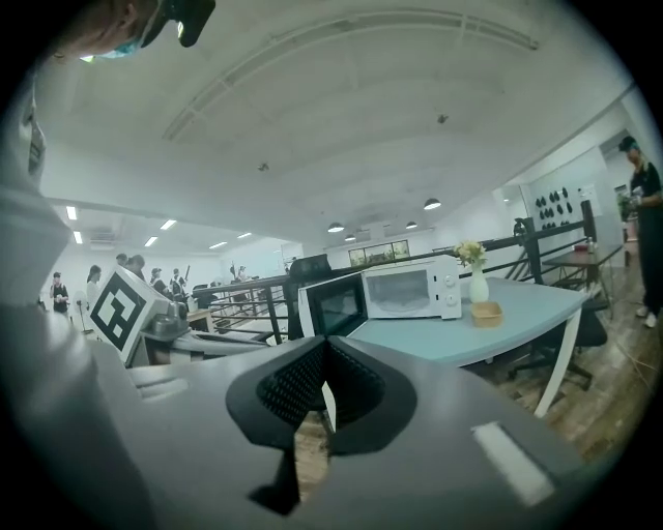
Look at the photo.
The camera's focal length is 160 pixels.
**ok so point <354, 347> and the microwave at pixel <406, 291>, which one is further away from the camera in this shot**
The microwave at pixel <406, 291>

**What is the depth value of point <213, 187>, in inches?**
About 98.7 in

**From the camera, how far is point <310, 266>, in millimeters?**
About 1152 mm

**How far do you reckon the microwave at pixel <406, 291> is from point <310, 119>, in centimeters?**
About 290.4 cm

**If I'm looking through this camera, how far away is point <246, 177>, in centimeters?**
About 267.7 cm

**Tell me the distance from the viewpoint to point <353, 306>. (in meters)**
About 0.679 m

